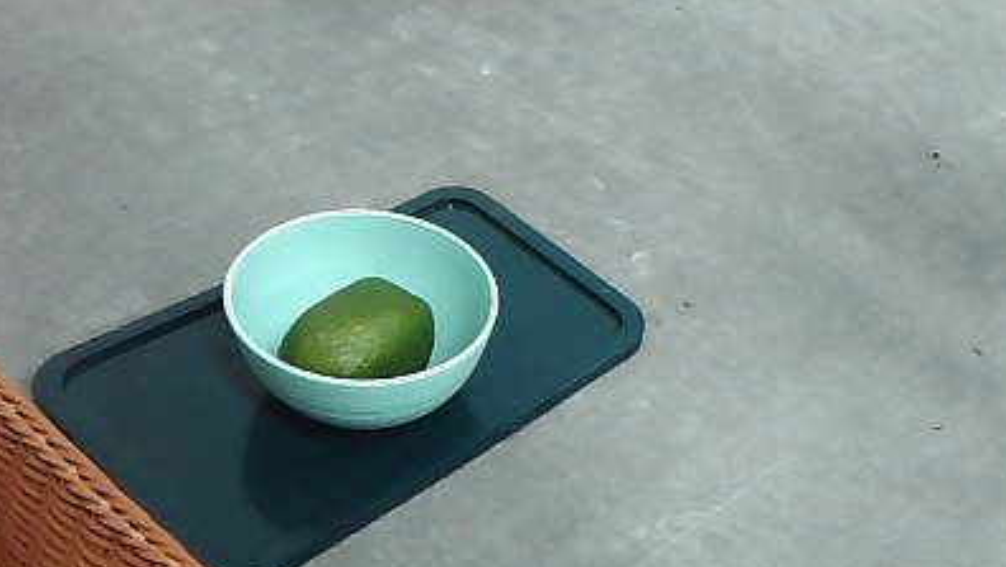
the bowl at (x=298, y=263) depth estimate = 54.5 centimetres
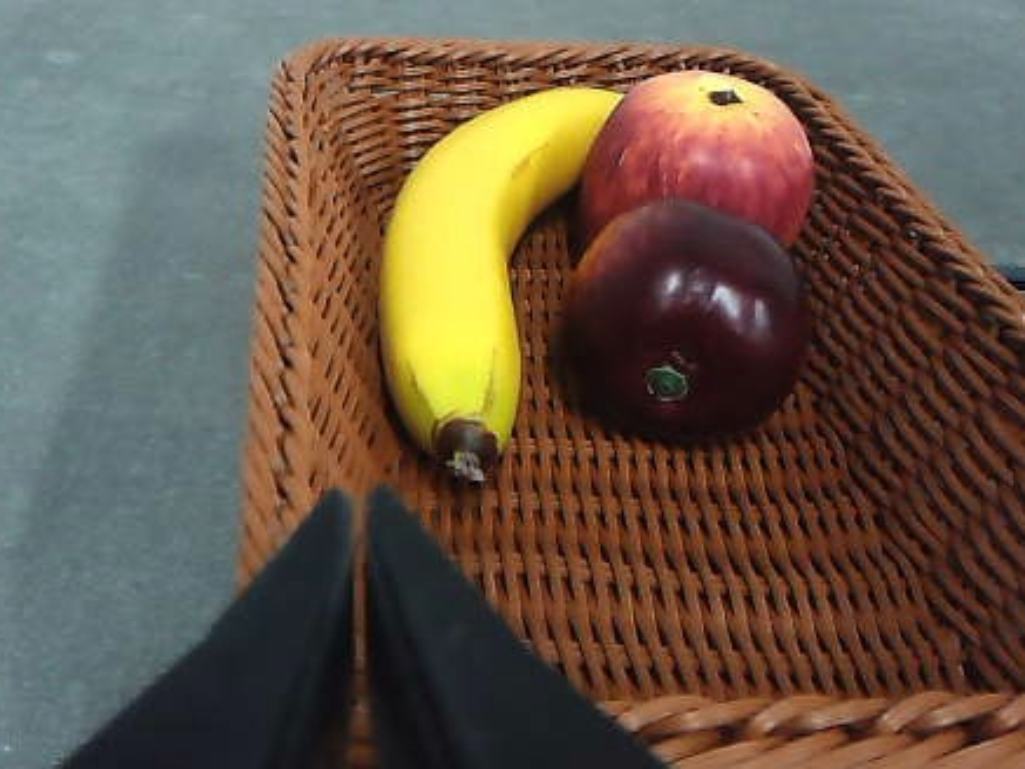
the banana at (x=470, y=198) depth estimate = 31.9 centimetres
